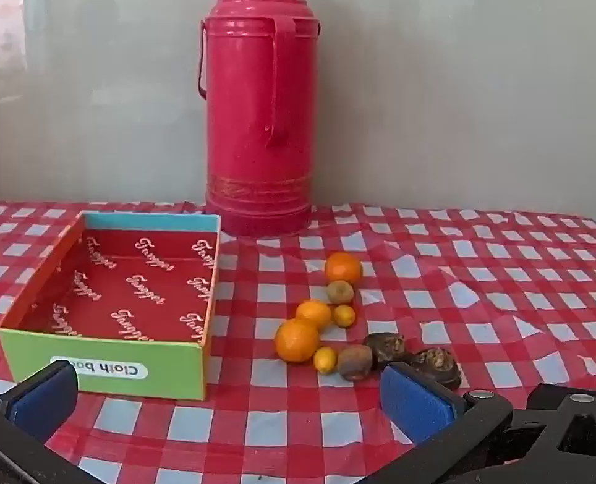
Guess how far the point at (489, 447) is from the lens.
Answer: 84 millimeters
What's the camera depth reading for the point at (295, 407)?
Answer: 331 millimeters
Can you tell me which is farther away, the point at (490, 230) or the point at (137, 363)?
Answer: The point at (490, 230)
